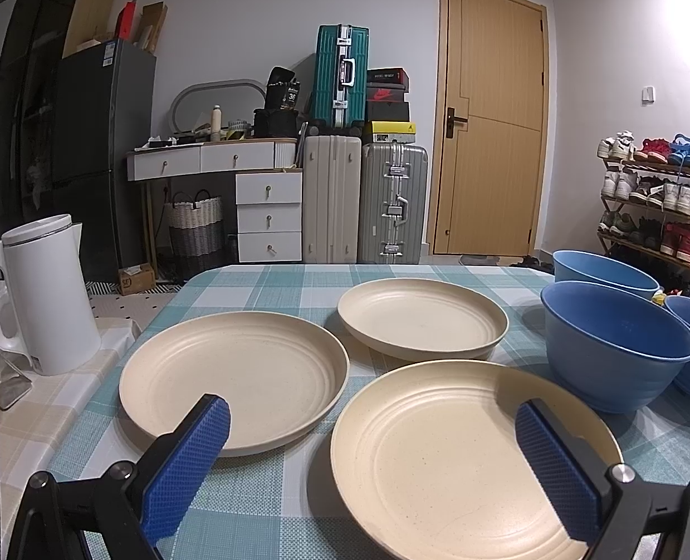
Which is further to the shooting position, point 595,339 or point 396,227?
point 396,227

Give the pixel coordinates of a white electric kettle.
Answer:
[43, 295]

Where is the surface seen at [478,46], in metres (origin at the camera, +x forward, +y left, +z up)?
(2.190, -1.058, 1.978)

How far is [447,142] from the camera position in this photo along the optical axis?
8.204 feet

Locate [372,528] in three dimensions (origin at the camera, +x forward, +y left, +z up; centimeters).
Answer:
(15.5, -1.3, -14.1)

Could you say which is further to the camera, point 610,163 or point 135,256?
point 135,256

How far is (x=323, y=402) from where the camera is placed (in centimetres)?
28.7

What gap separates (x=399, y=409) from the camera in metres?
0.270

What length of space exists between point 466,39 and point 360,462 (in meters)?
3.049

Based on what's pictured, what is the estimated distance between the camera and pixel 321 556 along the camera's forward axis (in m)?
0.152

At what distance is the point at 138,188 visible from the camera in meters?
2.082

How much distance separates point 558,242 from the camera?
104.01 inches

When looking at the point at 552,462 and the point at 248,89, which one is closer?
the point at 552,462

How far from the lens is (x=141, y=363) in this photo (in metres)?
0.296

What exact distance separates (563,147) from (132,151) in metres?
3.400

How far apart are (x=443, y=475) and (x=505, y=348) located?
9.41 inches

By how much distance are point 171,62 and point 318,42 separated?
1339 millimetres

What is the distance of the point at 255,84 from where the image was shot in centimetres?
211.7
